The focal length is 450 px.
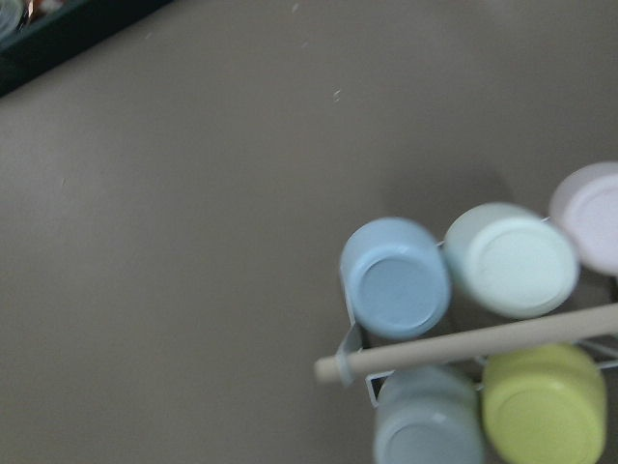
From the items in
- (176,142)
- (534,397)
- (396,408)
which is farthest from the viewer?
(176,142)

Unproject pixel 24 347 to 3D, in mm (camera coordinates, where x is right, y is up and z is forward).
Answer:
(-294, -116, 462)

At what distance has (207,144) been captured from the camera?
0.452 m

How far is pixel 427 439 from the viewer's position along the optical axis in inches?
10.22

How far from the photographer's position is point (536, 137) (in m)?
0.402

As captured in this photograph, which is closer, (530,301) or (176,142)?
(530,301)

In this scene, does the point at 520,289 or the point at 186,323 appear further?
the point at 186,323

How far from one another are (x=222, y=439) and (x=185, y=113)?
1.053 feet

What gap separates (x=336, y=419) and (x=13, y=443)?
0.332m

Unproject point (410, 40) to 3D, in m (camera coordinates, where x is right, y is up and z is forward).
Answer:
(0.097, 0.186, 0.430)

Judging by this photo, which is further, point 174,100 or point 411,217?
point 174,100

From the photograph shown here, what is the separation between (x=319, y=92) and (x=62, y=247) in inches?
12.12

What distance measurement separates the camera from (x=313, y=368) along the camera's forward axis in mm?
413

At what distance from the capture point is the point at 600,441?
0.791ft

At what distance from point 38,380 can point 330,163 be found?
1.206ft

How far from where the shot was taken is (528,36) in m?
0.412

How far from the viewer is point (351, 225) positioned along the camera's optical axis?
421 millimetres

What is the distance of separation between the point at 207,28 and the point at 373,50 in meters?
0.174

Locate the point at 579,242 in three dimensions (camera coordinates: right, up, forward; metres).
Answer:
(0.163, -0.005, 0.271)

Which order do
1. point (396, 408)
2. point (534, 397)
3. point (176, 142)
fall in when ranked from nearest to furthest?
1. point (534, 397)
2. point (396, 408)
3. point (176, 142)

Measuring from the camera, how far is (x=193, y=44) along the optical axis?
0.466 metres

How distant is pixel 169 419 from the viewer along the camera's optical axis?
430mm

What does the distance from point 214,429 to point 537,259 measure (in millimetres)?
321
